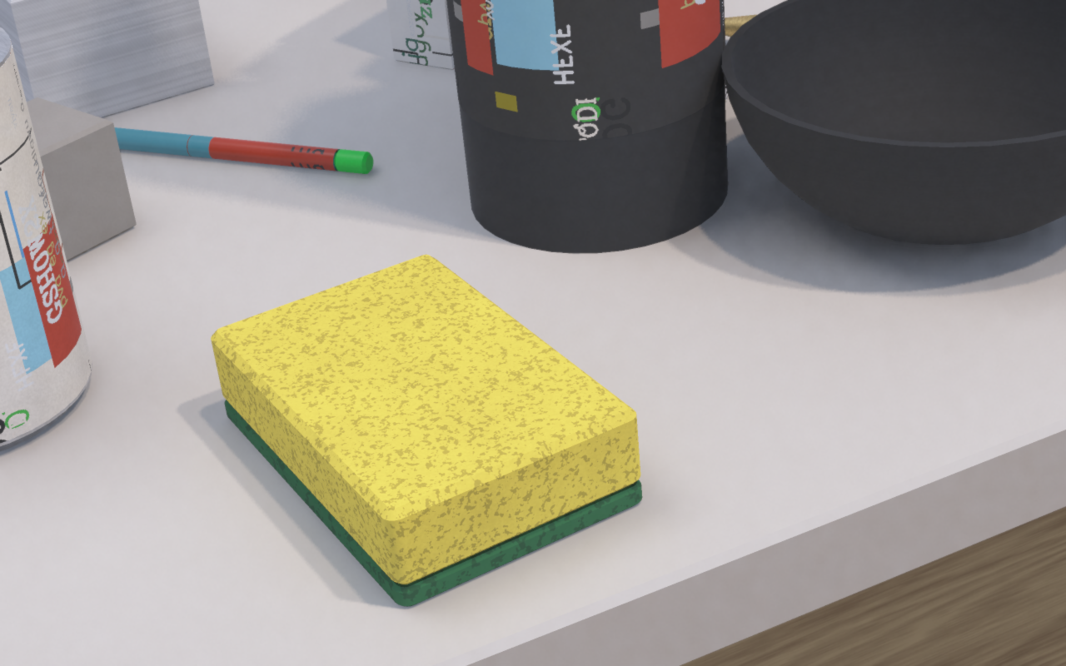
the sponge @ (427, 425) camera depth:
44.0 cm
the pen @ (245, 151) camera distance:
64.8 cm
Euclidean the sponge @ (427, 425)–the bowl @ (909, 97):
25.6 cm
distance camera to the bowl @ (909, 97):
61.4 cm
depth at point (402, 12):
71.0 cm
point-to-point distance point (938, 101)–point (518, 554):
26.5 cm
